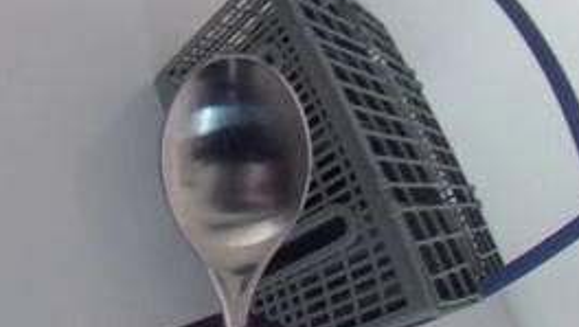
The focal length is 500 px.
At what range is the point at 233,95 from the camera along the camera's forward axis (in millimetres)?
95

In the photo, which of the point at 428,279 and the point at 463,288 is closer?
the point at 428,279

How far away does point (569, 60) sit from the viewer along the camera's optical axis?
2.129 ft

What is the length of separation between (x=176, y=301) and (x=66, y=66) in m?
0.156

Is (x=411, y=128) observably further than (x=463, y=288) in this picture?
Yes

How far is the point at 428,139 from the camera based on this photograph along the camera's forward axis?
321mm

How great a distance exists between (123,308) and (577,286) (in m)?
0.654

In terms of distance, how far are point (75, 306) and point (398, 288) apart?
15.1 cm

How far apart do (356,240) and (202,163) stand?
15.6 cm

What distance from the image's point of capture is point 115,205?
0.847ft

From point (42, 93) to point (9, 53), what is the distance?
0.033 m

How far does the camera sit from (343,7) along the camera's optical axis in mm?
326

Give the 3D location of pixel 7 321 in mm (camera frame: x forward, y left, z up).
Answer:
(180, 119, -67)

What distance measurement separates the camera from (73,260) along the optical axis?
221 mm

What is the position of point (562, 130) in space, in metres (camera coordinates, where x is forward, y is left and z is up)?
(0.654, -0.402, 0.052)

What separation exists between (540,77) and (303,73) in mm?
561

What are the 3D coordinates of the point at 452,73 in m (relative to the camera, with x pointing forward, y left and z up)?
(0.758, -0.261, 0.144)

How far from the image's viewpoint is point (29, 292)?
0.195 m

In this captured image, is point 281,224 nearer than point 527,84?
Yes

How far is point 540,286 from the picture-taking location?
0.662 metres

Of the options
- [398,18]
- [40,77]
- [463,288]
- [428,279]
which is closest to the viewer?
[428,279]

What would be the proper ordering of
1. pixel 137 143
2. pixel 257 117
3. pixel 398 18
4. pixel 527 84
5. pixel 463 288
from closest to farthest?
pixel 257 117
pixel 463 288
pixel 137 143
pixel 527 84
pixel 398 18

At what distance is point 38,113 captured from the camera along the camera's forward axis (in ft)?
0.814
